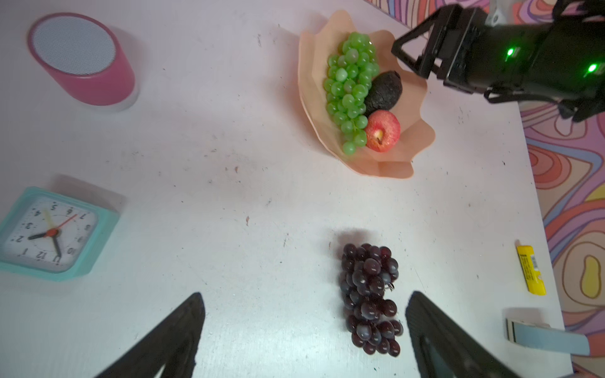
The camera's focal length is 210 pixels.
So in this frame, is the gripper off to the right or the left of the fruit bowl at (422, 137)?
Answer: Left.
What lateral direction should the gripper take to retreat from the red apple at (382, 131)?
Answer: Left.
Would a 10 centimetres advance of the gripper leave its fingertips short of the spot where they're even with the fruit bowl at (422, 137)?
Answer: Yes.
